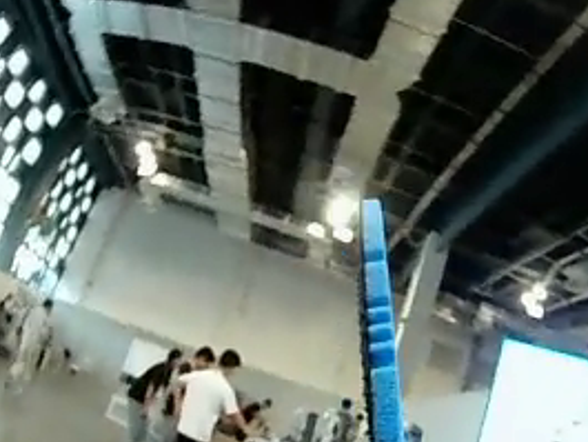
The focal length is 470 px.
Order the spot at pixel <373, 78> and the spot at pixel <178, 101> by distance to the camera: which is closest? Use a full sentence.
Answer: Between the spot at pixel <373, 78> and the spot at pixel <178, 101>, the one that comes first in depth is the spot at pixel <373, 78>.
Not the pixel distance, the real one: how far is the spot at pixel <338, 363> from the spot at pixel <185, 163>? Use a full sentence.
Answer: Measured point to point, the spot at pixel <338, 363> and the spot at pixel <185, 163> are 4.8 m apart.
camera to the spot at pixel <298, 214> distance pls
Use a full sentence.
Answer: The camera is separated from the spot at pixel <298, 214> by 8.9 m.
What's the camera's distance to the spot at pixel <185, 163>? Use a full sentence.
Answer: The camera sees the spot at pixel <185, 163> at a depth of 9.1 m.
